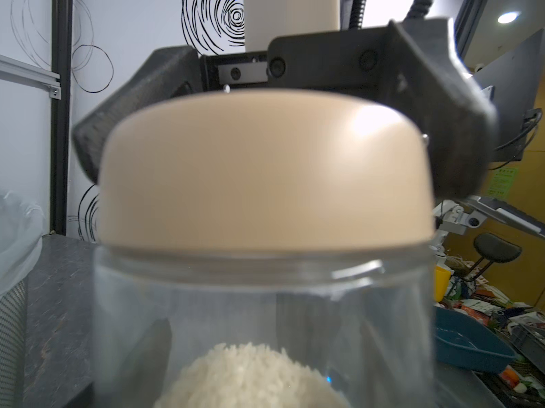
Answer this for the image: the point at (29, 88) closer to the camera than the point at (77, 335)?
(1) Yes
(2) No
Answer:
2
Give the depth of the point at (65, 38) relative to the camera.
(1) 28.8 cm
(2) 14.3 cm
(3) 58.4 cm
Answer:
3
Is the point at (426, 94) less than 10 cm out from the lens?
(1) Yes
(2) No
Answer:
1
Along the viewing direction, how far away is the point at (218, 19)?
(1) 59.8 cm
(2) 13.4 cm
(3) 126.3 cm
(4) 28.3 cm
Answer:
1
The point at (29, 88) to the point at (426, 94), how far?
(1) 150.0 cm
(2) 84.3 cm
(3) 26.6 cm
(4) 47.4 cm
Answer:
2
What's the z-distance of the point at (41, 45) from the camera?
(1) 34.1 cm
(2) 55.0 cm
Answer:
2
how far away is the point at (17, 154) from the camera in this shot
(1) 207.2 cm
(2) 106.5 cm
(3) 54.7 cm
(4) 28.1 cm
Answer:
3
